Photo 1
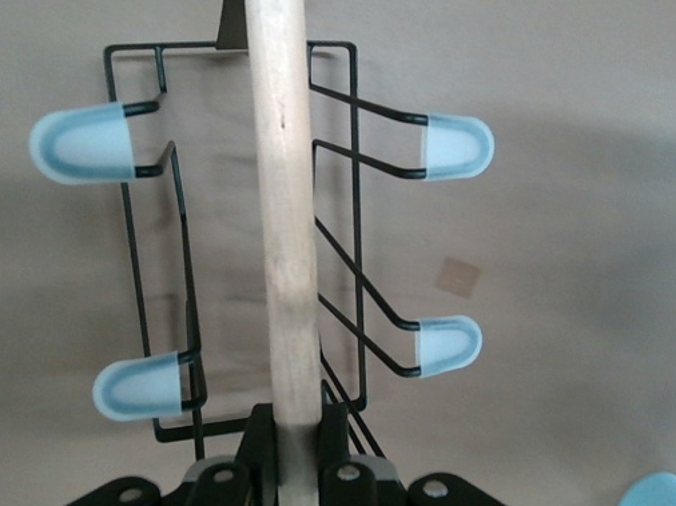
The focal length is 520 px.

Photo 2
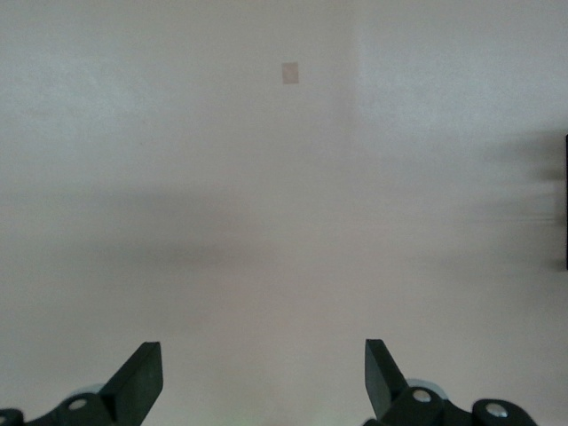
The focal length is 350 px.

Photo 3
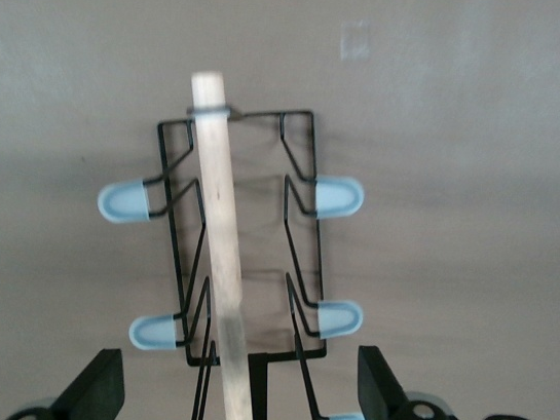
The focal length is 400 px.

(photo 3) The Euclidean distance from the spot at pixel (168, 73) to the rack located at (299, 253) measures 19.2 centimetres.
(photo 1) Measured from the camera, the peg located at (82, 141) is 13.8 centimetres away.
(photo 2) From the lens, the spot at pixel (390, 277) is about 57.1 centimetres away.
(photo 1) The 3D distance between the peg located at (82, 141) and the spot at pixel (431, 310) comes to 27.5 centimetres.
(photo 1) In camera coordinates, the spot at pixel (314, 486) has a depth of 14.5 centimetres.
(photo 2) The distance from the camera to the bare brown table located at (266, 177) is 54.0 centimetres.
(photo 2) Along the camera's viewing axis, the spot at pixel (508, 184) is 53.6 centimetres out.
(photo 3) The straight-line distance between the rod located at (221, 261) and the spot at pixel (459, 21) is 29.0 centimetres.
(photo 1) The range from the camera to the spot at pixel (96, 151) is 14.1 centimetres.
